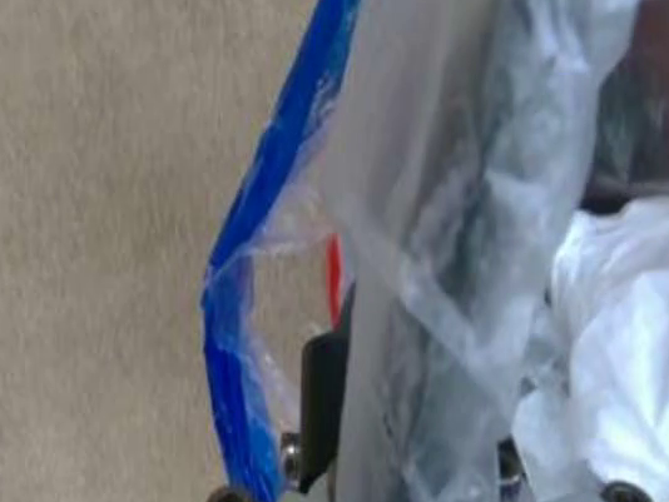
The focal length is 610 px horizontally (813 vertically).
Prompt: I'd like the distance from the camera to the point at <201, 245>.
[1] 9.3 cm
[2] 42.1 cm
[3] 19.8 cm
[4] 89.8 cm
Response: [2]

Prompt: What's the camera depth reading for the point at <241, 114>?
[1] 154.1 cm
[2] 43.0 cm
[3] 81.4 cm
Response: [2]

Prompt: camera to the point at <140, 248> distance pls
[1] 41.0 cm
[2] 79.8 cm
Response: [1]

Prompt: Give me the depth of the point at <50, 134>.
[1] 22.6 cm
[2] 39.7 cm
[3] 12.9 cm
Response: [2]

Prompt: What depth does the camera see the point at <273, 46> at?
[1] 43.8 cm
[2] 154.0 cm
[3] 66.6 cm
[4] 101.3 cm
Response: [1]

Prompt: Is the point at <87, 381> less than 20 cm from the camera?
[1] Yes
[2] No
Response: [2]

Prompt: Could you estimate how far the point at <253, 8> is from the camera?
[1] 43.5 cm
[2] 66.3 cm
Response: [1]

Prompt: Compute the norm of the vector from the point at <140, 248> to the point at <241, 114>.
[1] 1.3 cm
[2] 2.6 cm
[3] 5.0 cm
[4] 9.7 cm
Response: [4]

